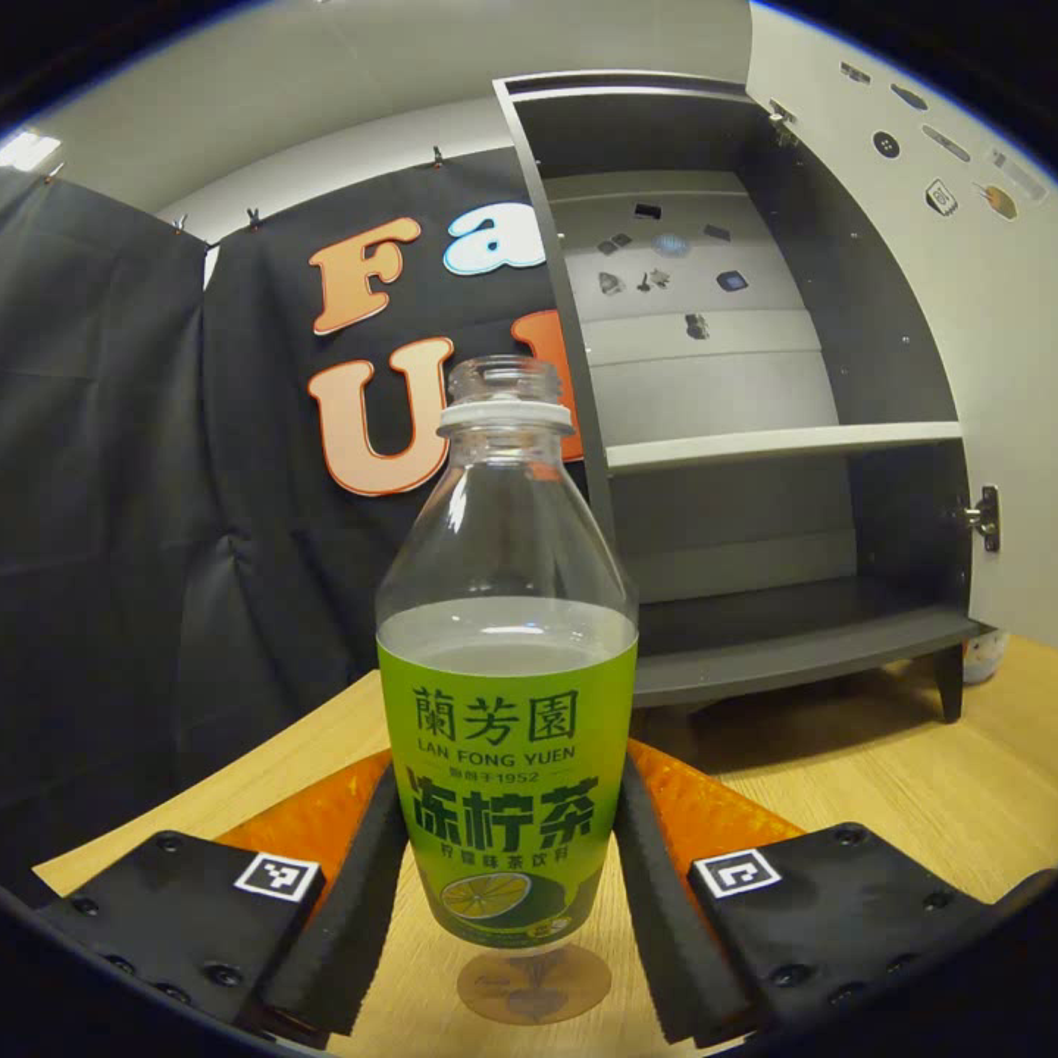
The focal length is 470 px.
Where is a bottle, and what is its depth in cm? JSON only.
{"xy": [506, 607], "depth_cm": 9.3}
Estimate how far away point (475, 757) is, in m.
0.087
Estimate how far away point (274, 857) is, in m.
0.066
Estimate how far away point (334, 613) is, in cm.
92.0
